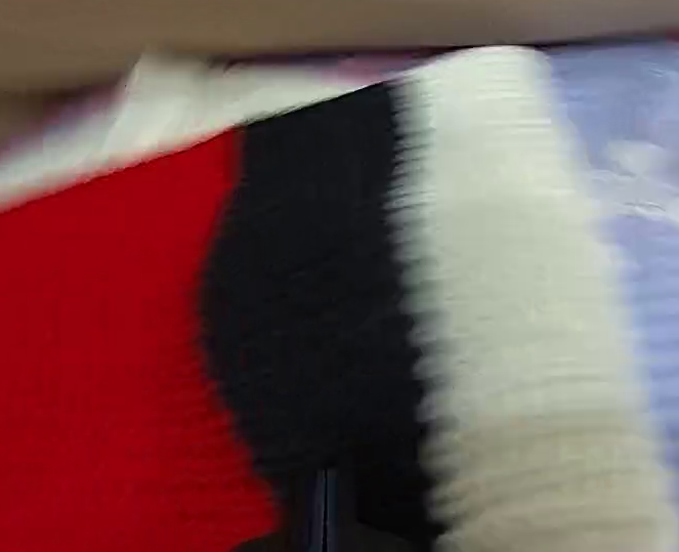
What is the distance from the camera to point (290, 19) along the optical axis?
254 mm

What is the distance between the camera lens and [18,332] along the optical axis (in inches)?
8.69

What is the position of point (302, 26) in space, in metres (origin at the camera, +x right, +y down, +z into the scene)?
(-0.016, -0.107, 0.257)

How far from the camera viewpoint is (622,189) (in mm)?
216

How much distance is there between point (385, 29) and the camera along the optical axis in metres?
0.256

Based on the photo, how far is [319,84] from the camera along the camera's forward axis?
0.288 m

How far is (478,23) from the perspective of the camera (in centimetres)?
24.8

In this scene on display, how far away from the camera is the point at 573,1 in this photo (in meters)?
0.231

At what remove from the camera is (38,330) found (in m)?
0.218

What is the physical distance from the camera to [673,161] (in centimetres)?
21.5

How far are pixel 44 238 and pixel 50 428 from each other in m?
0.092

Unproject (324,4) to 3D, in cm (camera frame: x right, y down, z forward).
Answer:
(-0.6, -11.3, 24.7)

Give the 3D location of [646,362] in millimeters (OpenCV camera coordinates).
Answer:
(91, 24, 171)
